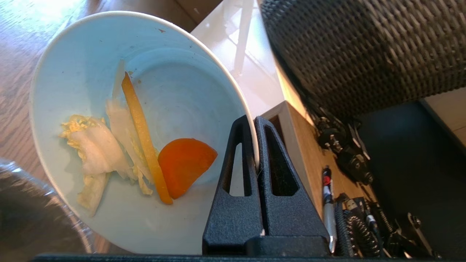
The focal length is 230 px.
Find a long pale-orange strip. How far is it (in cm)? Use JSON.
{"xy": [136, 112], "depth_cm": 15.4}
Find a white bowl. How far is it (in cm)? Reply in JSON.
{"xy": [191, 98], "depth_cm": 15.5}
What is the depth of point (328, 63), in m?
0.396
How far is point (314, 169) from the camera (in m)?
0.305
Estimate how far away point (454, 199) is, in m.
0.533
